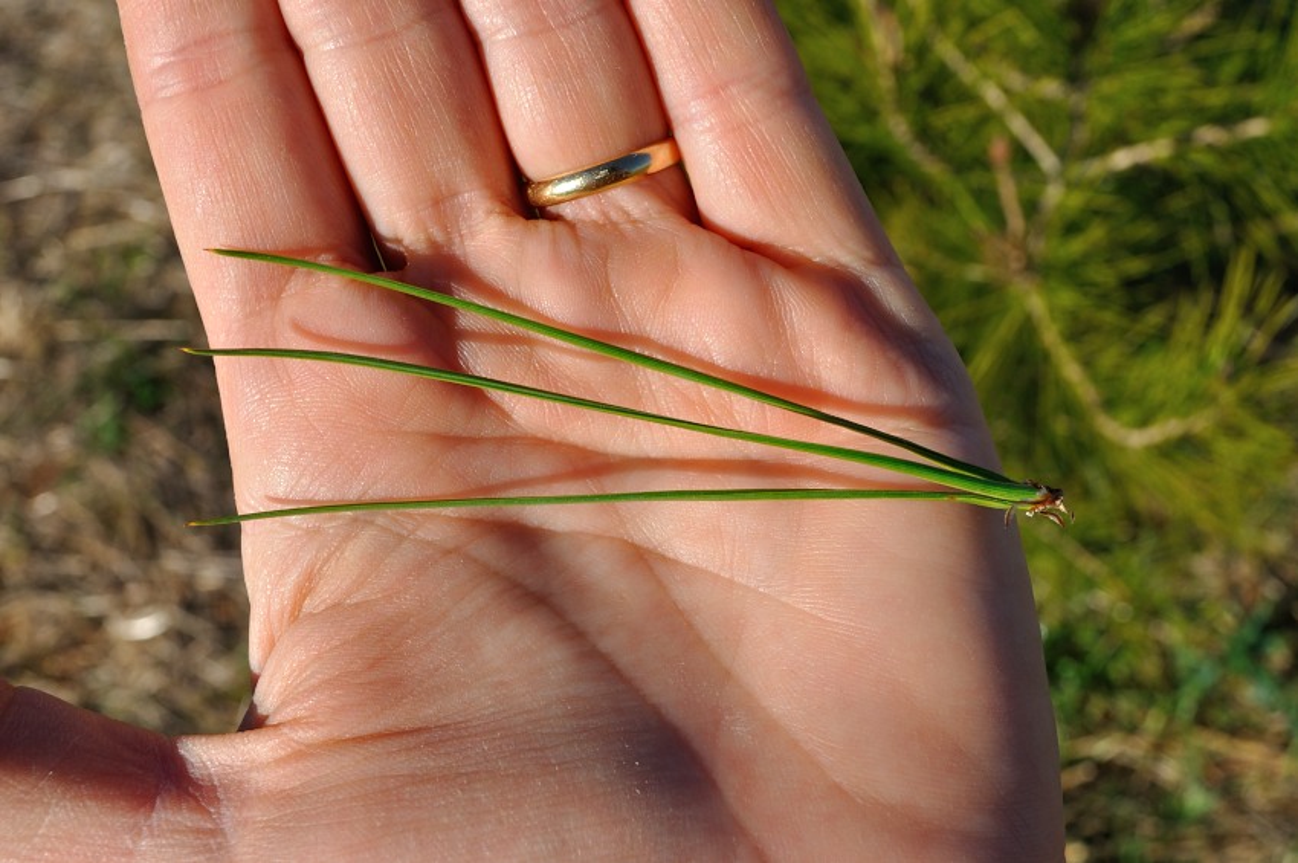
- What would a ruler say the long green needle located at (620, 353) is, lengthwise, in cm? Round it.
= 9
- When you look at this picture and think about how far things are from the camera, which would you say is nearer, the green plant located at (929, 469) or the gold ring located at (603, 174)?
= green plant
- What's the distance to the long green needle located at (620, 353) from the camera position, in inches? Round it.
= 8
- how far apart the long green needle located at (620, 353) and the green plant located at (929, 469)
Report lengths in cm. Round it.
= 4
